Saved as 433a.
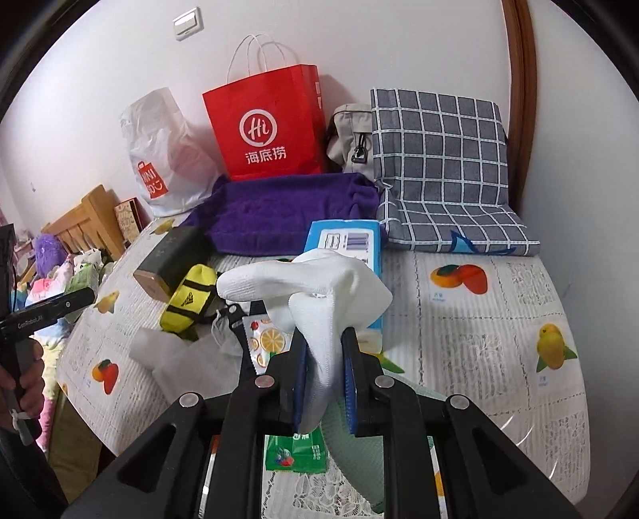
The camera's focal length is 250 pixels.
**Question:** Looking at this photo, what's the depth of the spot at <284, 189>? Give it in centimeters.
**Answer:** Around 50.9 cm.

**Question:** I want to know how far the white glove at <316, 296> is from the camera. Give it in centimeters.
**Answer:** Roughly 11.3 cm from the viewpoint.

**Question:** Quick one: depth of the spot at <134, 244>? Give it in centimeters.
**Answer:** That's 49.6 cm.

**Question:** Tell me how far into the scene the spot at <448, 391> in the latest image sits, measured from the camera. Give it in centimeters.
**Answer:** Approximately 19.7 cm.

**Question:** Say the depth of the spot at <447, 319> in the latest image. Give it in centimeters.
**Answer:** It's roughly 25.4 cm from the lens.

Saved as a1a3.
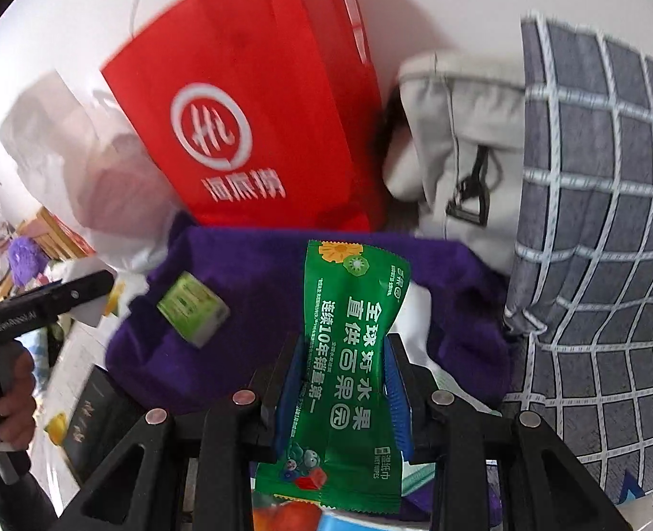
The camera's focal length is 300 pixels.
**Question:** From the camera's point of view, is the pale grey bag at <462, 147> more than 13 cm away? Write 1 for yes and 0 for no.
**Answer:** 1

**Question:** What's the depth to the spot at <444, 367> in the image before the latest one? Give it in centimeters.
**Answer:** The camera is 21.6 cm from the spot at <444, 367> in the image before the latest one.

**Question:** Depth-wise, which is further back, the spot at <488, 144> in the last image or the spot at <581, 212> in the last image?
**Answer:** My answer is the spot at <488, 144> in the last image.

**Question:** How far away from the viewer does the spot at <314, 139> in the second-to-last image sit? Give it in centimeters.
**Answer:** Maybe 44.2 cm.

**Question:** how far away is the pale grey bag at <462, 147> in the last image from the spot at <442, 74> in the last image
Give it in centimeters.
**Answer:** 5.5 cm

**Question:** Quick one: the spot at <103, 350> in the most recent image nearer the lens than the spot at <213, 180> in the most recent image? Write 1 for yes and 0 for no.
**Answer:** 0

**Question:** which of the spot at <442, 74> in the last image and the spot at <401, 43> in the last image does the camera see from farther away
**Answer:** The more distant is the spot at <401, 43> in the last image.

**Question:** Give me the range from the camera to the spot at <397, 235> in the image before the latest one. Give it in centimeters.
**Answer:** Close to 32.6 cm.

